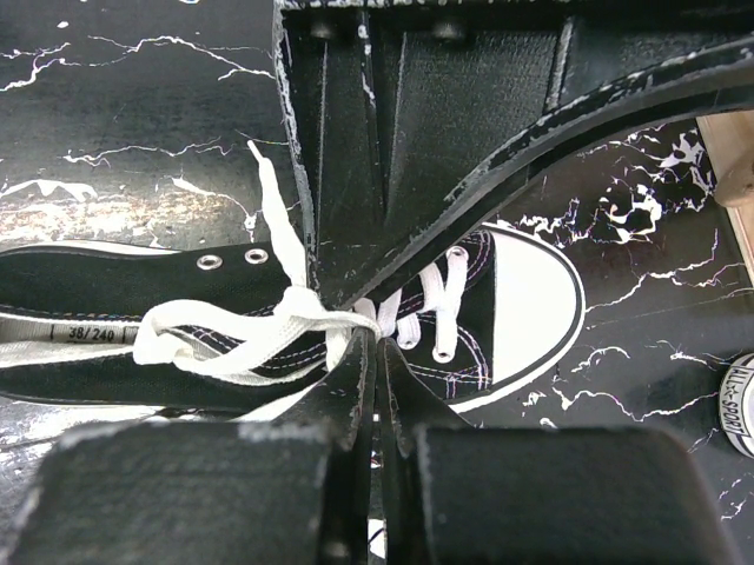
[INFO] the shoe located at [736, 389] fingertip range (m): 0.241
